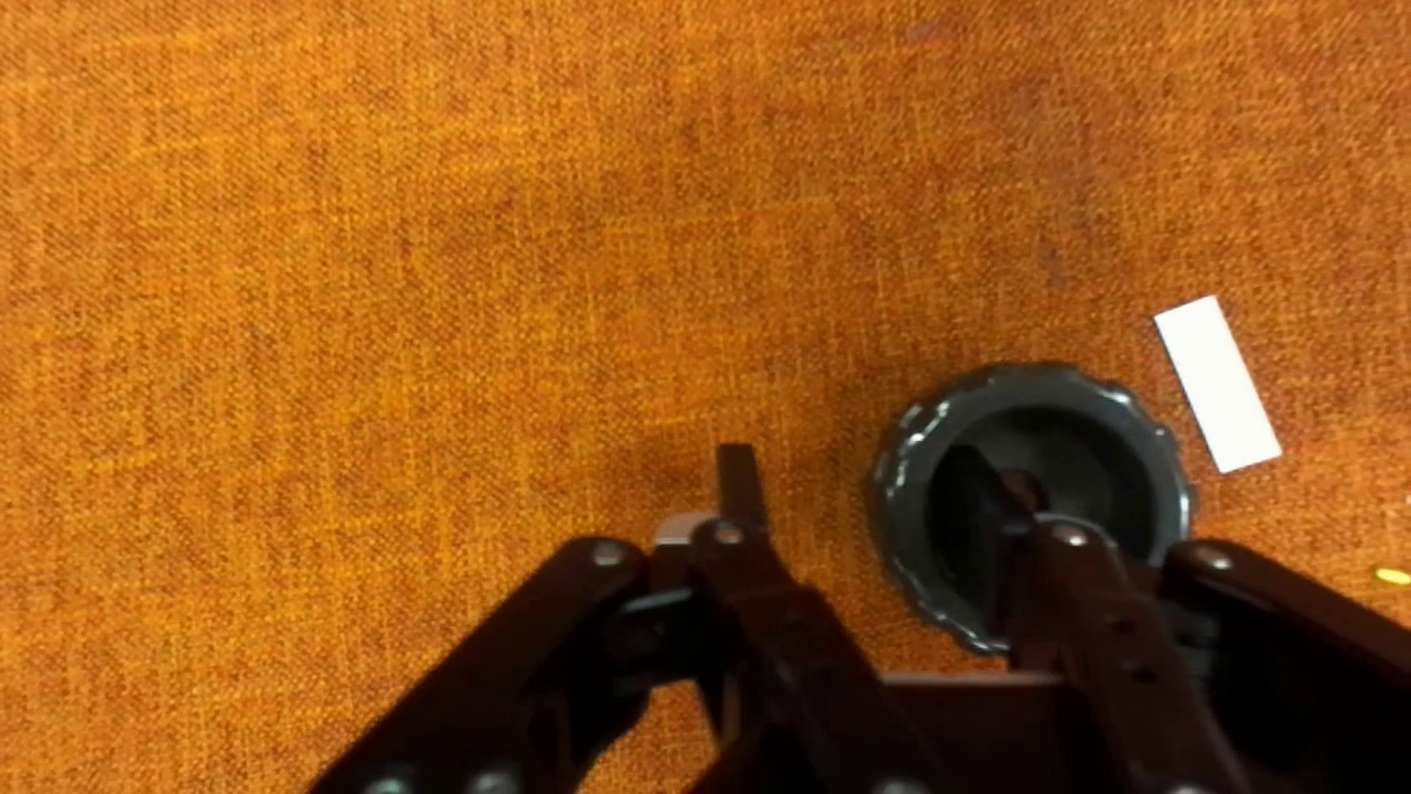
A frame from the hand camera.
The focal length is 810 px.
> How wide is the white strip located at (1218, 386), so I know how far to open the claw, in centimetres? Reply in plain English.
The span of the white strip located at (1218, 386) from edge to edge is 1.4 centimetres.
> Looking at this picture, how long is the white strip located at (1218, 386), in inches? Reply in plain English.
The maximum extent of the white strip located at (1218, 386) is roughly 1.5 inches.
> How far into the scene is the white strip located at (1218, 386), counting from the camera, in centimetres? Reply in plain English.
In this image, the depth of the white strip located at (1218, 386) is roughly 17.2 centimetres.
